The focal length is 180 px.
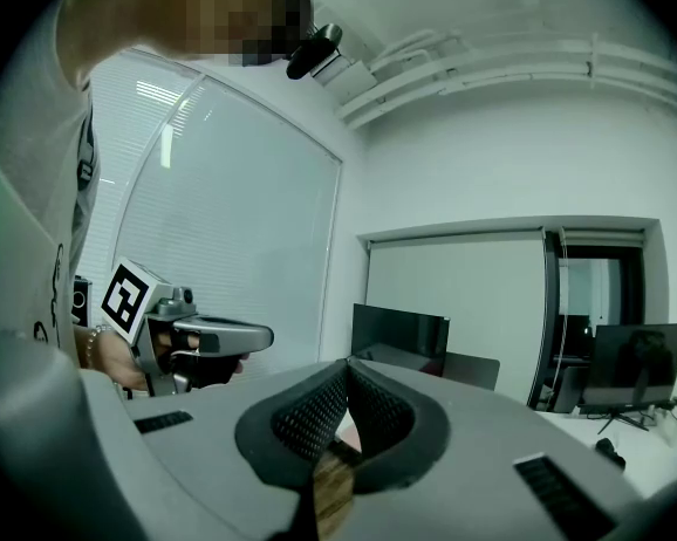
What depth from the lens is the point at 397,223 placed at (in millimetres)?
1261

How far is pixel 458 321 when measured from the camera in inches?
39.37

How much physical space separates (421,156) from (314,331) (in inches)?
63.61

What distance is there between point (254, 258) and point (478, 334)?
1.439 meters

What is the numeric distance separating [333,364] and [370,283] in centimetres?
145.3

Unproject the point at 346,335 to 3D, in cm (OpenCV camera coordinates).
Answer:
(6.2, 54.7, 142.9)

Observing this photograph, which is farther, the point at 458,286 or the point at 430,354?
the point at 458,286

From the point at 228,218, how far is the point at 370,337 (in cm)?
109.4

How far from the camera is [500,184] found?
789mm

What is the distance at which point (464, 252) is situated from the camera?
103.7cm

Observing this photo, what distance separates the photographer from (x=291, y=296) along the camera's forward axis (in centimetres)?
110.5

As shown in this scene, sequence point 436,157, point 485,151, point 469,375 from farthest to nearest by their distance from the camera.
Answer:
point 436,157
point 485,151
point 469,375

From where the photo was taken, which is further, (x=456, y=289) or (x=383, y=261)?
(x=383, y=261)

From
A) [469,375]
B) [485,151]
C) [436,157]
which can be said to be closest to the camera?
[469,375]

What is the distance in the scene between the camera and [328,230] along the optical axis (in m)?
1.331

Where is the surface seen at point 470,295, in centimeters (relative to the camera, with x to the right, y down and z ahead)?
(85.5, 16.5, 97.5)

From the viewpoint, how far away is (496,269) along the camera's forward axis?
34.82 inches

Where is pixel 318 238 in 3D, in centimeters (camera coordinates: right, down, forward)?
(-14.9, -23.4, 126.4)

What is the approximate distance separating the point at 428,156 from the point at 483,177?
478 mm

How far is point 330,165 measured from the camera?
134.5cm

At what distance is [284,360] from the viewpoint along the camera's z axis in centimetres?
104.7

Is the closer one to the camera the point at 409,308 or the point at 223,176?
the point at 223,176

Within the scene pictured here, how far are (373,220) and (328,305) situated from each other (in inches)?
30.58
